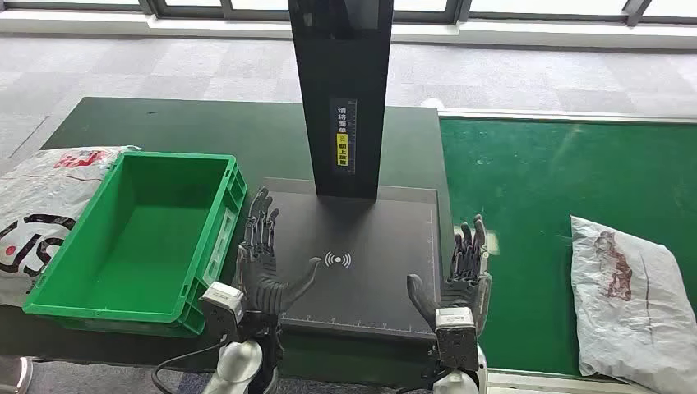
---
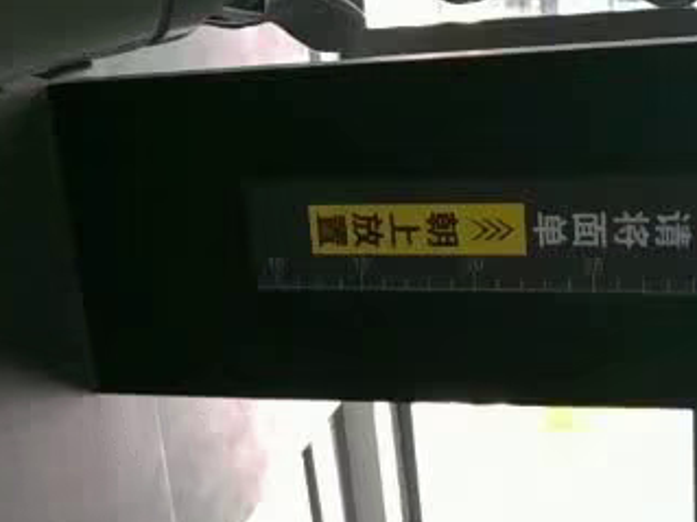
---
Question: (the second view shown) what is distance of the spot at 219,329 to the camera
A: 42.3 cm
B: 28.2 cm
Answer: A

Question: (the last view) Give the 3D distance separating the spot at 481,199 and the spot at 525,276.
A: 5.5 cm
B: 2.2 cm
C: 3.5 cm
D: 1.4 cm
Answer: C

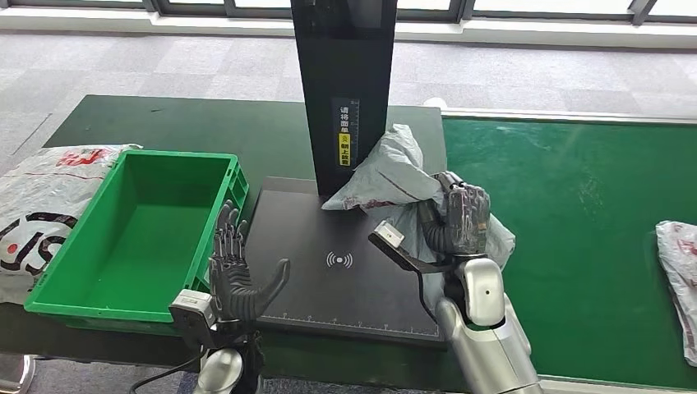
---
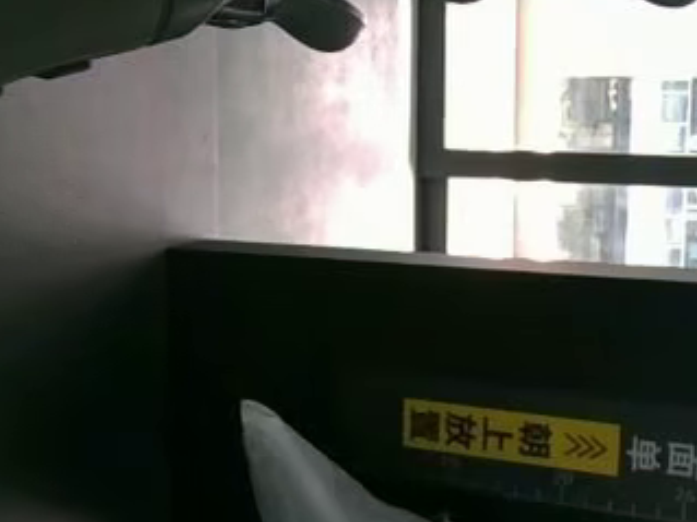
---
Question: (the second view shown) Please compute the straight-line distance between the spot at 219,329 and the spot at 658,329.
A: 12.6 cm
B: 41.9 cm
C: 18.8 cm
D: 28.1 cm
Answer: C

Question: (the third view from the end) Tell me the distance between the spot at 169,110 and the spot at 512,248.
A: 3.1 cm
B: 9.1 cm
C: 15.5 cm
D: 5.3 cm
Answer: C

